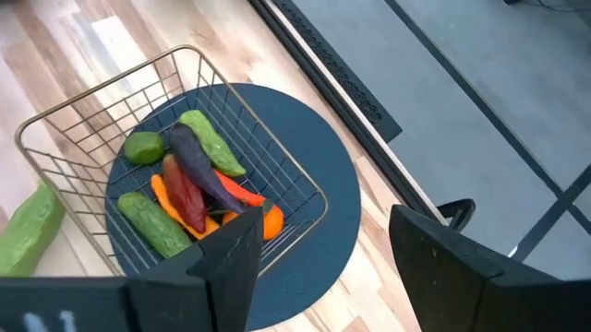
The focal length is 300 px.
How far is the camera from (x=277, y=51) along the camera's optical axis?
22.22 inches

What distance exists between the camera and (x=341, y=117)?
1.787 ft

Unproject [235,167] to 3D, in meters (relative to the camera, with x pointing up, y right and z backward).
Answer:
(0.002, -0.095, -0.438)

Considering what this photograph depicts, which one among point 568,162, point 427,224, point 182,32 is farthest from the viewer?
point 568,162

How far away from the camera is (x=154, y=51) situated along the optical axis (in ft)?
1.67

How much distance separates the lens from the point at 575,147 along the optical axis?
184.3cm

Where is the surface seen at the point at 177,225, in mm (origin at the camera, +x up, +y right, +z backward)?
(-76, -165, -400)

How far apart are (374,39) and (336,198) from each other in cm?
155.3

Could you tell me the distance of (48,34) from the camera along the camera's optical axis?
1.564 ft

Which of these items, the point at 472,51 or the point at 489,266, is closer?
the point at 489,266

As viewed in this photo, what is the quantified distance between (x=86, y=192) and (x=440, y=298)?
0.48 meters

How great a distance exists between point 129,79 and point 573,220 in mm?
2200

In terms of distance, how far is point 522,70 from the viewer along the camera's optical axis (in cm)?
194.9

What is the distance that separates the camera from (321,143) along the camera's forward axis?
1.700ft

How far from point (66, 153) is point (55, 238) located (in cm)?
12.1

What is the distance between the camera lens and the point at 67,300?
0.04m

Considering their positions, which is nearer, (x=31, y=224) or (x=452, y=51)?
(x=31, y=224)
